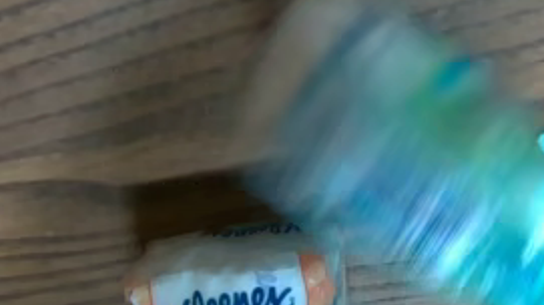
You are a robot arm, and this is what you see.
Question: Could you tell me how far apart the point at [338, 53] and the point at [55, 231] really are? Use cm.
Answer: Roughly 9.3cm in a straight line.

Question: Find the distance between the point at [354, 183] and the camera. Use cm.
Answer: Close to 13.4cm.

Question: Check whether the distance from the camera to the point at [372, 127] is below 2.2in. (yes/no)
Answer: No.

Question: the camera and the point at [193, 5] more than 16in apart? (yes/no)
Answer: No.

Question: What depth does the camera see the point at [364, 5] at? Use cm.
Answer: That's 15.9cm.

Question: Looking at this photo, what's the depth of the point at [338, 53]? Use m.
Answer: The point at [338, 53] sits about 0.133m away.

